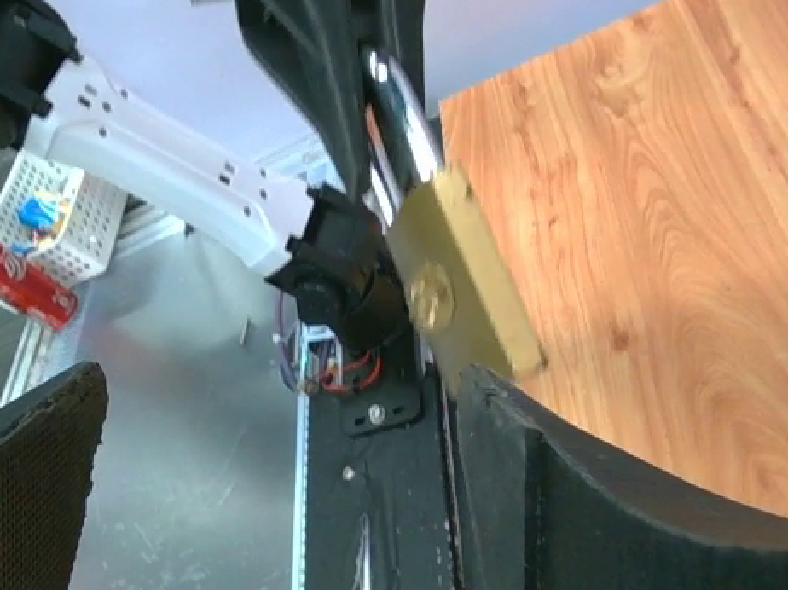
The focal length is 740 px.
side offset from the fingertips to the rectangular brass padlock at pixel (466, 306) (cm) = right by 4.1
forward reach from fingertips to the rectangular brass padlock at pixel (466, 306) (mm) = 23
